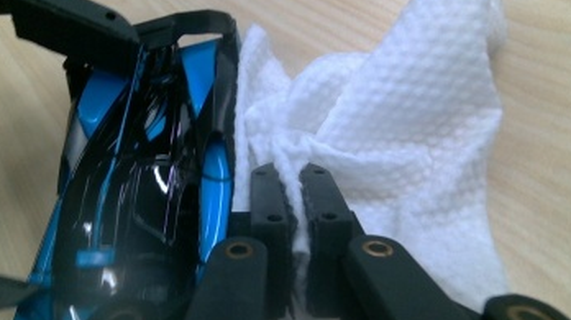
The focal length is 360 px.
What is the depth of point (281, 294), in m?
0.073
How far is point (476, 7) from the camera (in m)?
0.085
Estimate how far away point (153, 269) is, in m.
0.082
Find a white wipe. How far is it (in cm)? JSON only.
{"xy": [386, 114], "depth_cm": 9.2}
